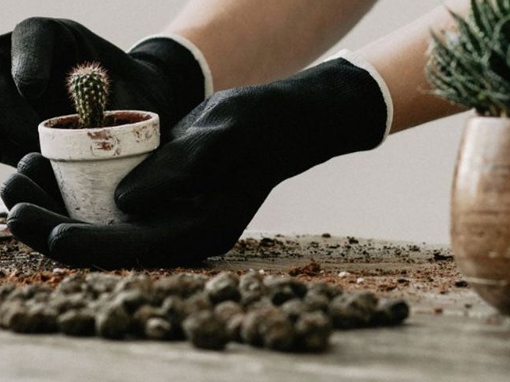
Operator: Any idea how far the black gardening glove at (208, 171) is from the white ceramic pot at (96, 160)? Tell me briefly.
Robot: Close to 6.0 cm.
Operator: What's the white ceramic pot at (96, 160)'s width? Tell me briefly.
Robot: Around 6.5 cm across.
